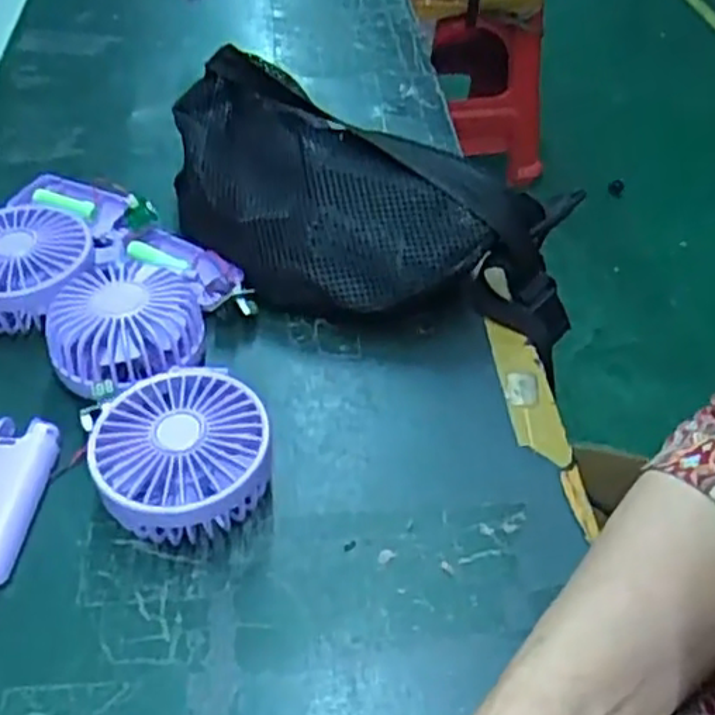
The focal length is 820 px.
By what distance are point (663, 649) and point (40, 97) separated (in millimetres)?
650

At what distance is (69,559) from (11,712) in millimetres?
73

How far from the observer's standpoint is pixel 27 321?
0.506 meters

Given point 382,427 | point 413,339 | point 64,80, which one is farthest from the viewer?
point 64,80

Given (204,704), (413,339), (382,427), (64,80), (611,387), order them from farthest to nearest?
(611,387) > (64,80) > (413,339) > (382,427) > (204,704)

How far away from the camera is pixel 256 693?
1.195ft

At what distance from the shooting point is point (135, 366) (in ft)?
1.527

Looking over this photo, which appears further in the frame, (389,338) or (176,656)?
(389,338)

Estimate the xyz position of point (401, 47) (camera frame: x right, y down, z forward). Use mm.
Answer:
(45, -314, 814)

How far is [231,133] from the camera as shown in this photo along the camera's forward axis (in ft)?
1.915

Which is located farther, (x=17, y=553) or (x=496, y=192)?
(x=496, y=192)

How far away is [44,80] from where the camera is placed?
724 millimetres

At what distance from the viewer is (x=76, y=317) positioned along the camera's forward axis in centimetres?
46.7

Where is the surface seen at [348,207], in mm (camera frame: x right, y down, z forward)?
(-5, -92, 496)

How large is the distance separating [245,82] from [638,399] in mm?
1220

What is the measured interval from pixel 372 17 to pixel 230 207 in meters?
0.437

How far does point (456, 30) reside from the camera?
6.096ft

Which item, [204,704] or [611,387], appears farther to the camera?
[611,387]

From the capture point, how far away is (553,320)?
22.07 inches

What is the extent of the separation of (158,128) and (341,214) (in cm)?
24.4

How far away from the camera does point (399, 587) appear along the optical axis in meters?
0.399

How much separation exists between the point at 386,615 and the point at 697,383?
142.1cm

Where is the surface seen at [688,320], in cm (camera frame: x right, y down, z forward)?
(71.2, -8.1, 173.2)
